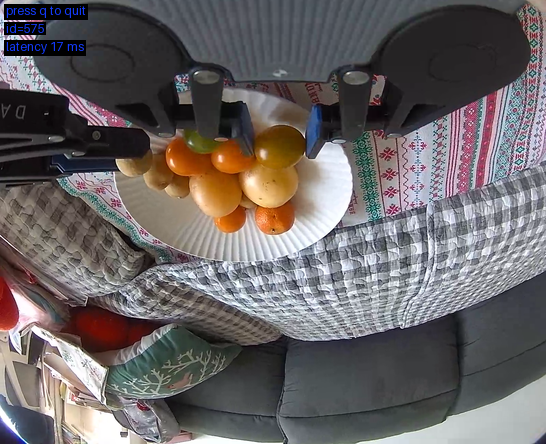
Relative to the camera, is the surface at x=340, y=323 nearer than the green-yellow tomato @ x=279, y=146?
nope
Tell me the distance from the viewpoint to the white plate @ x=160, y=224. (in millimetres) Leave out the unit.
250
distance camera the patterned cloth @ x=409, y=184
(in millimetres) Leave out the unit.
253
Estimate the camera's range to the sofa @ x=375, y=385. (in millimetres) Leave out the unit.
582
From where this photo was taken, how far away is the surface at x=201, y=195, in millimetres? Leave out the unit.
200
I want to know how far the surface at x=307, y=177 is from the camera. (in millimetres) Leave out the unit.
221
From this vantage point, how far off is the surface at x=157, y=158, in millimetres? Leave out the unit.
183
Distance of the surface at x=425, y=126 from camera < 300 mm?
yep
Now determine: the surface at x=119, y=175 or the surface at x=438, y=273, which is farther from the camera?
surface at x=438, y=273
